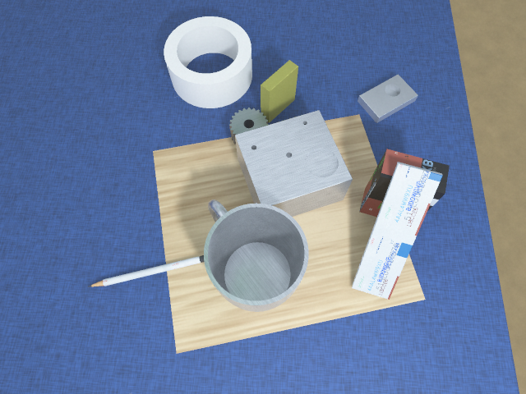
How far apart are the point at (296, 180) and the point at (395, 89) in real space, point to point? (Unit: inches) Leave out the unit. 8.5
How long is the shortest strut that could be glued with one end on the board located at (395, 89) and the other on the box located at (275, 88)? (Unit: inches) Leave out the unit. 3.2
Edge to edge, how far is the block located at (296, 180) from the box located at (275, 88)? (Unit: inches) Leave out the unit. 1.4
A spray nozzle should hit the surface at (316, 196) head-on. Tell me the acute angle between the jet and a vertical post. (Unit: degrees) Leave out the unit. 90
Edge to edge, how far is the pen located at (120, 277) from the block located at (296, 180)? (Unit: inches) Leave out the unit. 2.6
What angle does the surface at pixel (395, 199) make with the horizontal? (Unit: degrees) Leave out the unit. 48
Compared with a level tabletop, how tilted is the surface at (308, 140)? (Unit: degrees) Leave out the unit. 0
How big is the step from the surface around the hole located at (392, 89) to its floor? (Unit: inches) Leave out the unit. 0.4
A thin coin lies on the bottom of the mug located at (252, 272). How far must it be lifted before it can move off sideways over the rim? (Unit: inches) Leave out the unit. 3.4
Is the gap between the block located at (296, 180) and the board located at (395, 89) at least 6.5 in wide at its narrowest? No
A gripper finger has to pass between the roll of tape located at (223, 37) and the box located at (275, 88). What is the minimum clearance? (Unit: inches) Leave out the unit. 1.6
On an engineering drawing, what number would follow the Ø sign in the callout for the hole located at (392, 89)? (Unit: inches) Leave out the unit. 0.8
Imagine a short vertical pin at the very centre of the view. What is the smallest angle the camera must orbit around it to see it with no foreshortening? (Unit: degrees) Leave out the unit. 67
